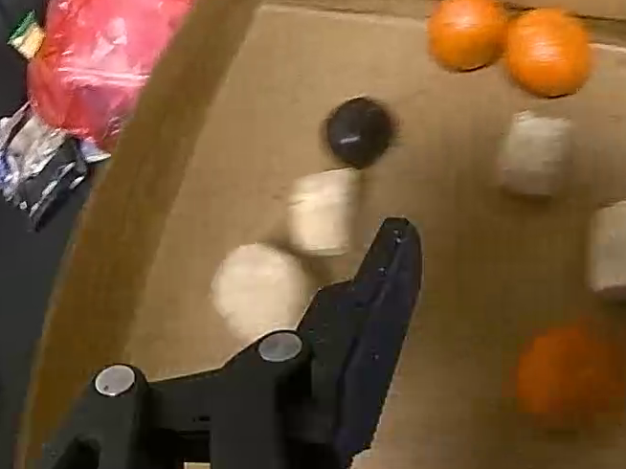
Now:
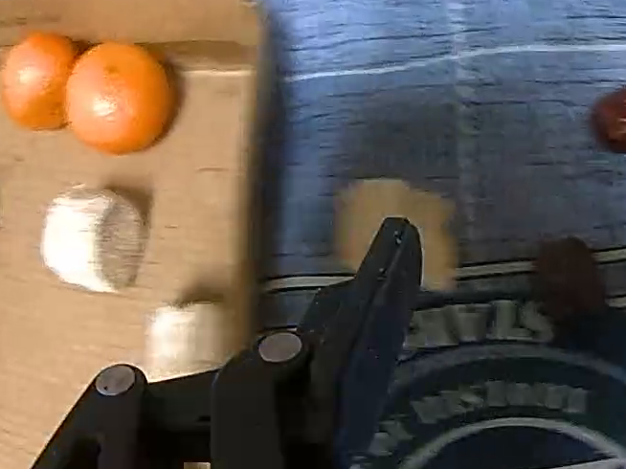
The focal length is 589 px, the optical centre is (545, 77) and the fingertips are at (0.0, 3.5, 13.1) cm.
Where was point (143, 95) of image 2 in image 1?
[576, 52]
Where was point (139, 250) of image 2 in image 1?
[570, 169]
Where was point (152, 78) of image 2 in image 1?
[580, 41]
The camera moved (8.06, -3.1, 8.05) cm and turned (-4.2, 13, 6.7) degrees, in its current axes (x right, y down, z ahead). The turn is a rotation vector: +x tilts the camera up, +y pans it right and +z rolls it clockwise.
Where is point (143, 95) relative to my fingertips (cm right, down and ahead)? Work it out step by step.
Match in image 1: (576, 52)
Lens distortion: too large to triangulate
Depth by eye ≈ 14.5 cm
Right of the camera ≈ -11.9 cm
Down from the camera ≈ 0.5 cm
From the fingertips = (right, down, depth) − fingertips = (-11.9, 0.5, 14.5) − (0.0, 3.5, 13.1) = (-11.9, -3.0, 1.4) cm
Between the fingers? no
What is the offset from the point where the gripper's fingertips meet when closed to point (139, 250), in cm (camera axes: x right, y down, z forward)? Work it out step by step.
Match in image 1: (570, 169)
Lens distortion: too large to triangulate
Depth by eye ≈ 13.9 cm
Right of the camera ≈ -12.1 cm
Down from the camera ≈ 5.1 cm
From the fingertips = (right, down, depth) − fingertips = (-12.1, 5.1, 13.9) − (0.0, 3.5, 13.1) = (-12.1, 1.6, 0.8) cm
Between the fingers? no
